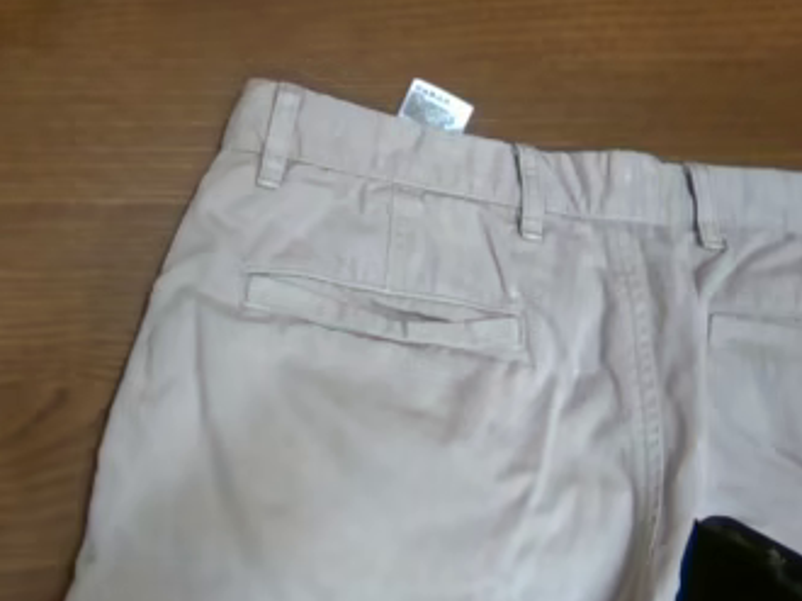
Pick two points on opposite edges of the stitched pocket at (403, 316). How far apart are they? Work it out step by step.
Actual span: about 14.8 cm
Endpoints: (243, 289), (524, 338)
Span in the image = sqrt((524 - 243)^2 + (338 - 289)^2) = 285 px
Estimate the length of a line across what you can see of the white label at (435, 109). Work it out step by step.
Actual span: about 3.6 cm
Endpoints: (406, 95), (465, 124)
Span in the image = sqrt((465 - 406)^2 + (124 - 95)^2) = 66 px
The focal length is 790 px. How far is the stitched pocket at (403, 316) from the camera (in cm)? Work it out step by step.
Distance from the camera = focal length * actual span / span in the image = 790 * 14.8 / 285 = 41.0 cm
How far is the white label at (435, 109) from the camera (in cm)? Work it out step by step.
Distance from the camera = focal length * actual span / span in the image = 790 * 3.6 / 66 = 43.1 cm
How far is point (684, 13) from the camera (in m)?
0.468
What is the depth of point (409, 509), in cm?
38.8
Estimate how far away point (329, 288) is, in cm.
40.4
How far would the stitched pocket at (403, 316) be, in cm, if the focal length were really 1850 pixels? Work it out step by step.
Distance from the camera = focal length * actual span / span in the image = 1850 * 14.8 / 285 = 96.1 cm
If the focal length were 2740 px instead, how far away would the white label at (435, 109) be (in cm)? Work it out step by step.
Distance from the camera = focal length * actual span / span in the image = 2740 * 3.6 / 66 = 149.5 cm
